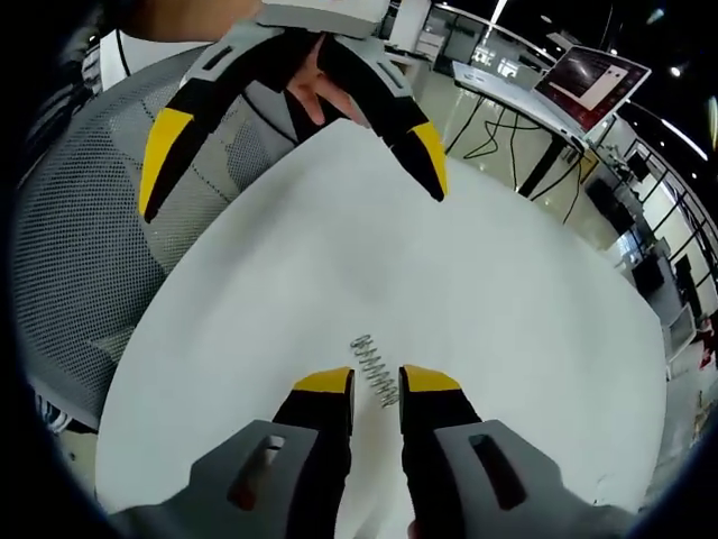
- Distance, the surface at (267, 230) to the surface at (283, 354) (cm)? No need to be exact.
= 11
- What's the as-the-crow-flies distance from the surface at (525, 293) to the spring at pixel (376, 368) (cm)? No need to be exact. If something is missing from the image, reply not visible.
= 18
